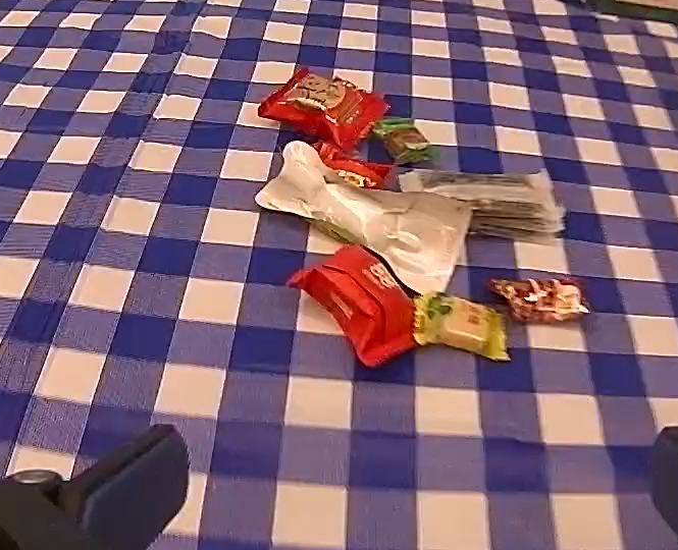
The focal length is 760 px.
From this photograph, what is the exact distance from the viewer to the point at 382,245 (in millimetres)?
390

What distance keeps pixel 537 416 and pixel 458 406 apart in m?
0.04

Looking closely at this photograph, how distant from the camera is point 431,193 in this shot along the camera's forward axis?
0.41 metres

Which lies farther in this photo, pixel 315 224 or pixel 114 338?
pixel 315 224

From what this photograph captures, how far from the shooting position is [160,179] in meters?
0.43

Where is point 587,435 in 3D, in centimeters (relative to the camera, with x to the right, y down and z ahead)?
(10.9, 7.2, 32.1)

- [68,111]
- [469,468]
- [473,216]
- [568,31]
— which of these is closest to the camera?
[469,468]

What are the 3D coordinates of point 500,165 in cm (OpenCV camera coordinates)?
(9.9, -6.8, 46.2)

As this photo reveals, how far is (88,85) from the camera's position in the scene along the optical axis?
498 mm

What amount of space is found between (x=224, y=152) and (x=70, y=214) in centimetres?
10.2

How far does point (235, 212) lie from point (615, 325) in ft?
0.69

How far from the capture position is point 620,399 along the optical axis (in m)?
0.34

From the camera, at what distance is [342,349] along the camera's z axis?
35.0cm

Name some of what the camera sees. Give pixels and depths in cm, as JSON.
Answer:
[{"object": "small red-and-white patterned candy", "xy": [540, 298], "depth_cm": 36.4}, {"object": "small yellow-green candy", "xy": [464, 324], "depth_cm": 35.0}, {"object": "small green candy", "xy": [406, 138], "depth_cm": 45.6}, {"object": "small red wrapper", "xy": [355, 168], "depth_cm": 42.1}]

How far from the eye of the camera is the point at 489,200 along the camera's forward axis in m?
0.41

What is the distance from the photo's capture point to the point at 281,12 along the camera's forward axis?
58.5 centimetres

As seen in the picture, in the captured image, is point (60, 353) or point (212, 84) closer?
point (60, 353)
